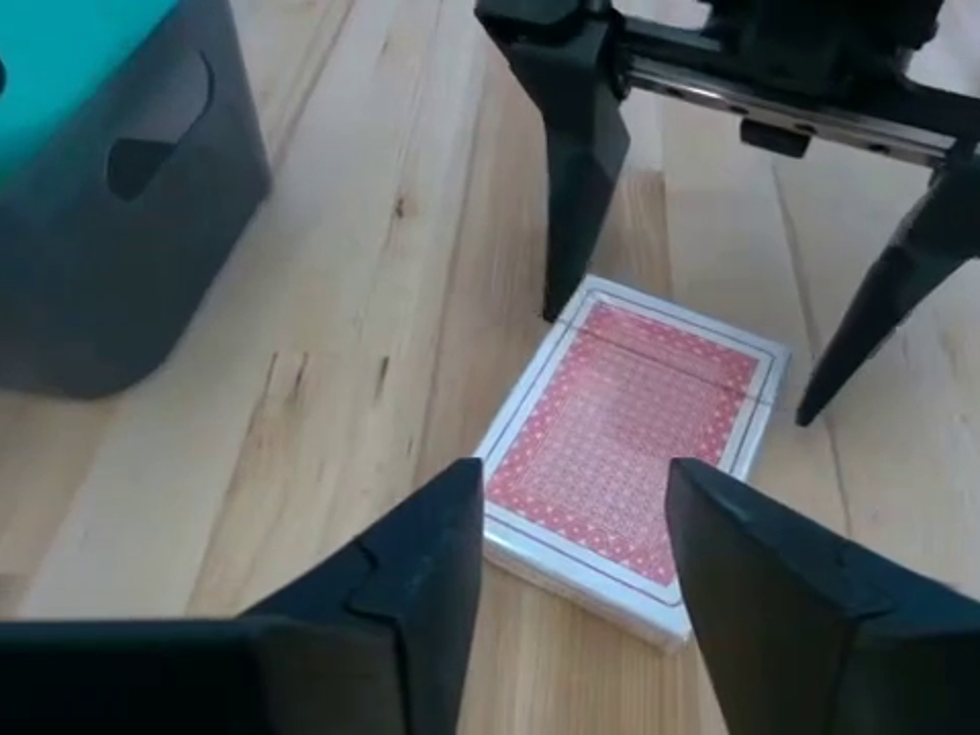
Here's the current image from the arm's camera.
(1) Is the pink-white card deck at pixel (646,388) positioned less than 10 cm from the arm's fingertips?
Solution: yes
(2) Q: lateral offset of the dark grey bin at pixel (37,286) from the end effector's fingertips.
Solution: 13.2 cm to the left
